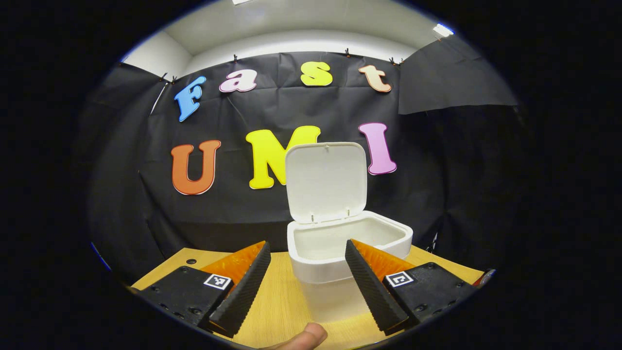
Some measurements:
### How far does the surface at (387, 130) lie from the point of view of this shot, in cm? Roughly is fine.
80 cm.

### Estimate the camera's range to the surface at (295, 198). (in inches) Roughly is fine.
14 in.

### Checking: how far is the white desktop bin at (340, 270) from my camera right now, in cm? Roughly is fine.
17 cm.

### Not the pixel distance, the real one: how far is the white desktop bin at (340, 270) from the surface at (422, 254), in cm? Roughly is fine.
55 cm.

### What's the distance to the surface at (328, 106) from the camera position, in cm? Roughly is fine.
83 cm.

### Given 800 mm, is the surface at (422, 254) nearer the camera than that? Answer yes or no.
Yes.

